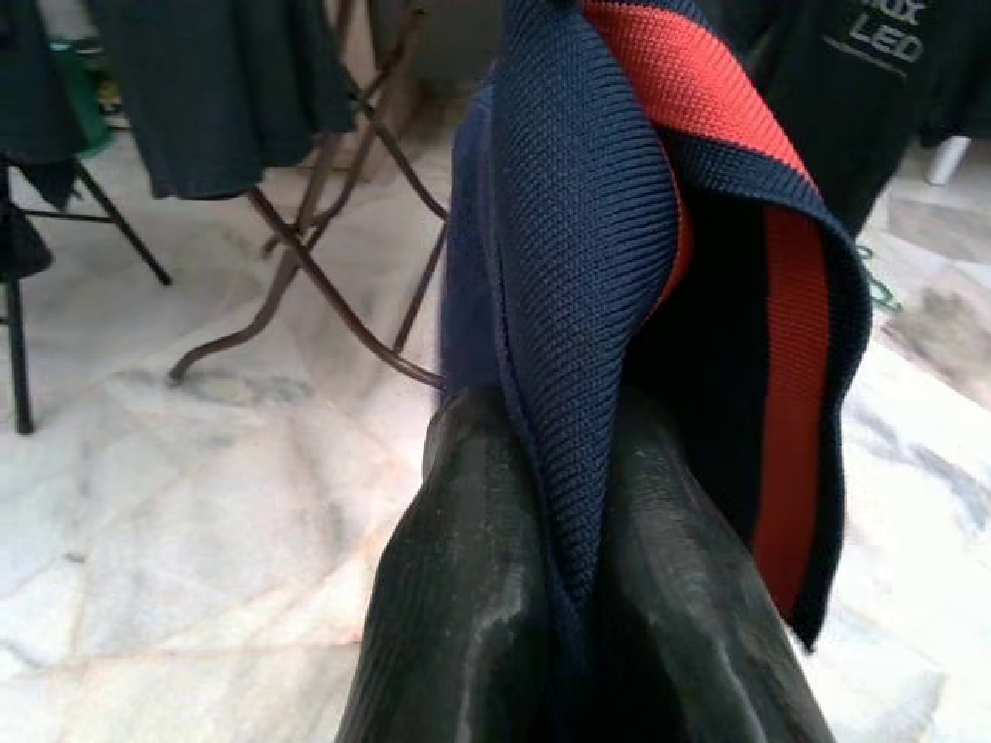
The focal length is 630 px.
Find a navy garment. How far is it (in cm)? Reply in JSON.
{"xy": [648, 240], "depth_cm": 6.8}
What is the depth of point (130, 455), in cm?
92.1
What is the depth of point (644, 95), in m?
0.071
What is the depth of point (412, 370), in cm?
91.4
